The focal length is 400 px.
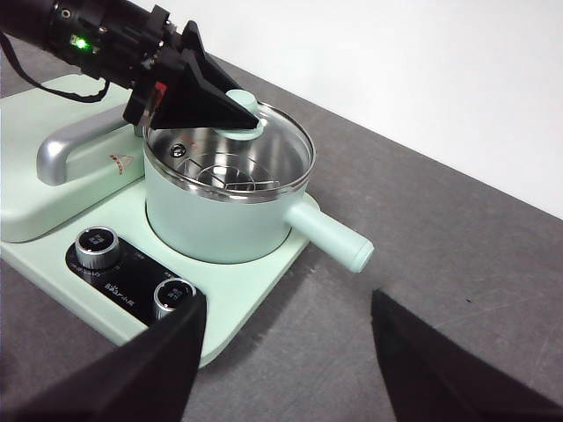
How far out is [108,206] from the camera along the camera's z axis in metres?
0.39

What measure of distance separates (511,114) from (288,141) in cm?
42.9

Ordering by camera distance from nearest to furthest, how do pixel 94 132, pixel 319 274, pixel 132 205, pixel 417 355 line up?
pixel 417 355
pixel 94 132
pixel 132 205
pixel 319 274

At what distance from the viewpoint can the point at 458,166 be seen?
2.319 ft

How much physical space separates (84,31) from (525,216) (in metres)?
0.65

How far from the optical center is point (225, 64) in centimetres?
81.0

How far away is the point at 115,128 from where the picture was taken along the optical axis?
38.0 centimetres

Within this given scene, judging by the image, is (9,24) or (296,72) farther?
(296,72)

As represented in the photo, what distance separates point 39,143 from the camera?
0.38 m

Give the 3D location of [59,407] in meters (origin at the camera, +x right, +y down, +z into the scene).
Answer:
(-0.039, 0.034, 0.067)

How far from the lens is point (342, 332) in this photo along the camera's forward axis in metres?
0.41

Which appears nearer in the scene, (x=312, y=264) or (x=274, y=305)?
(x=274, y=305)

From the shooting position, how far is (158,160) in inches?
12.69

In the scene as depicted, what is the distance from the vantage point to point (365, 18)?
0.66m

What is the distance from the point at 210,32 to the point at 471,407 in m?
0.87

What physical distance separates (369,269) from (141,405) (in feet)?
1.39

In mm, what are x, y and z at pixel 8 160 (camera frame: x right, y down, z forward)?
(-253, -44, 359)

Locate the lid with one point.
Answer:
(231, 149)
